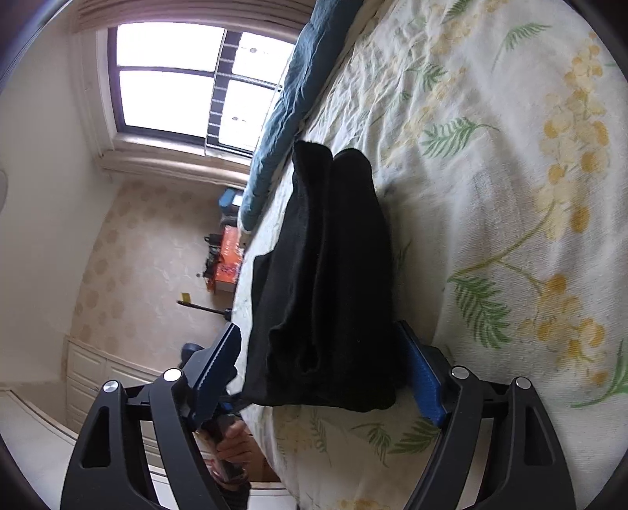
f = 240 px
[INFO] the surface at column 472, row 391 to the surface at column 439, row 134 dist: 140 millimetres.
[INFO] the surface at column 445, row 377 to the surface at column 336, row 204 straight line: 98 millimetres.
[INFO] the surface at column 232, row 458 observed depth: 253 millimetres.
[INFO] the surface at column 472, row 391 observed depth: 58 millimetres.
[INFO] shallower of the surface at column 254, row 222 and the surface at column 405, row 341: The surface at column 405, row 341.
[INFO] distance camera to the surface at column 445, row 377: 69 millimetres.
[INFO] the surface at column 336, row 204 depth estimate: 127 millimetres.
